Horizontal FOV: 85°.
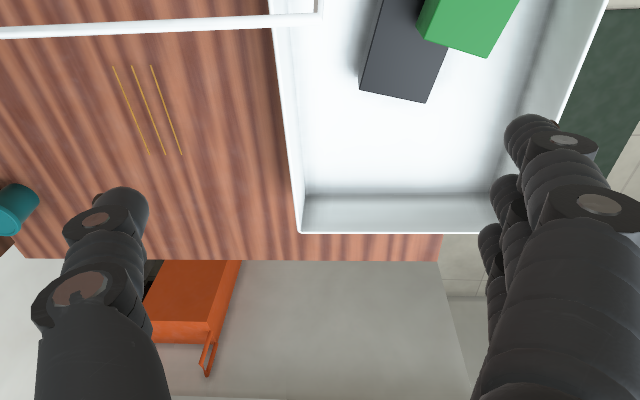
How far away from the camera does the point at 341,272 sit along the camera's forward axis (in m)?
1.728

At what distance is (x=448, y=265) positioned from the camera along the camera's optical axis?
6.199ft

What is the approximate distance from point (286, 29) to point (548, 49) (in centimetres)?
35.0

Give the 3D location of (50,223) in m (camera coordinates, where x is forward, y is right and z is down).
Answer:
(0.780, -0.603, 0.053)

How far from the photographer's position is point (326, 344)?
1.440 meters

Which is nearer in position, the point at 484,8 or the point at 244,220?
the point at 484,8

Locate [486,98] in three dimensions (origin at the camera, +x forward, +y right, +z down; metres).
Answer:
(0.541, 0.259, -0.158)

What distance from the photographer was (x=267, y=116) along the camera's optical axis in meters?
0.587

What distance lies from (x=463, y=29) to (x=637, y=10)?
3.827 feet

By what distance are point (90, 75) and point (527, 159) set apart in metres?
0.655

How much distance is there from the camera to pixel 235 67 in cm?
53.8

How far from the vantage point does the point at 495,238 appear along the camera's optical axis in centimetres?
13.5

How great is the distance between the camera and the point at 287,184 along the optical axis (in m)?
0.675

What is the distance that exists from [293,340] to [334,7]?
1.310m

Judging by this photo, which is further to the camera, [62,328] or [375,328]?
[375,328]

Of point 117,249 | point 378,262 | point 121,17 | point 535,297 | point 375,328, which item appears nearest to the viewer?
point 535,297

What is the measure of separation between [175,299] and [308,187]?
106.3 cm

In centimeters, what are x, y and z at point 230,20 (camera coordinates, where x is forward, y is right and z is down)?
(30.8, -7.9, -15.9)

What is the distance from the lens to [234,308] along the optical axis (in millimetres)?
1597

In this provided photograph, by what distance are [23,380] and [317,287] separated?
1.102 metres

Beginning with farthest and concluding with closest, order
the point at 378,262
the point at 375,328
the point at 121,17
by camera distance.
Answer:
the point at 378,262, the point at 375,328, the point at 121,17

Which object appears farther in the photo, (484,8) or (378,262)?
(378,262)

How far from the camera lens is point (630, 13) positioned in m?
1.095
